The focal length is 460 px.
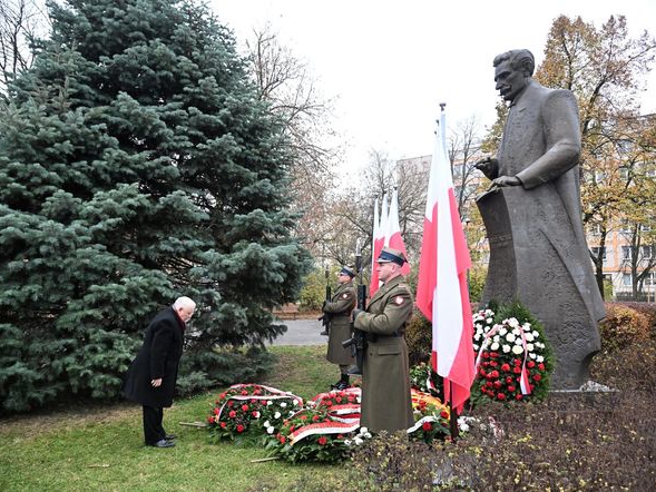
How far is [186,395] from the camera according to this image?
775 cm

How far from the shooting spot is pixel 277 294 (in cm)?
875

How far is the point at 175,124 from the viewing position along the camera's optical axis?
28.0ft

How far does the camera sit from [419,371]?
7.09 metres

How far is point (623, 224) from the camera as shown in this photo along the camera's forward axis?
20079 mm

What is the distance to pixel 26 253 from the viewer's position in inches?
261

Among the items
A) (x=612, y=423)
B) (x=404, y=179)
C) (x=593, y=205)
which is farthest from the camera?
(x=404, y=179)

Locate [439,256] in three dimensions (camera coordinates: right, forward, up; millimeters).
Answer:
(1021, 4258, -97)

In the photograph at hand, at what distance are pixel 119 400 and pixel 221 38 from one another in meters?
7.04

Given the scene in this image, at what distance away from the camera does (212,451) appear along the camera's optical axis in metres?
5.34

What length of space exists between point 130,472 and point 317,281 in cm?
2128

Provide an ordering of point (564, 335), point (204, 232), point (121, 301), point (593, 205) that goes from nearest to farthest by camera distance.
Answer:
point (564, 335) → point (121, 301) → point (204, 232) → point (593, 205)

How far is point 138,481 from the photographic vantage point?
14.9 feet

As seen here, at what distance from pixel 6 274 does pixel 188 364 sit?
3027 mm

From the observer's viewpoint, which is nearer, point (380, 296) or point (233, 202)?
point (380, 296)

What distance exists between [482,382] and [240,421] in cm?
293

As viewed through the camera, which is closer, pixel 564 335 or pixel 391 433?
pixel 391 433

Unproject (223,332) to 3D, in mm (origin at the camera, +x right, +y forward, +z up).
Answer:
(-1879, 8350, -1549)

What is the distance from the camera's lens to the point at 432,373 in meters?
6.51

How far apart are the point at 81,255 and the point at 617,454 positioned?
21.5ft

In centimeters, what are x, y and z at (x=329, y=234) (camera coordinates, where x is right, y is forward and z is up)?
(7, 2811, 71)

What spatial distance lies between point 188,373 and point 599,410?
6.16 m

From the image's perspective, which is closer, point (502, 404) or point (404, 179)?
point (502, 404)
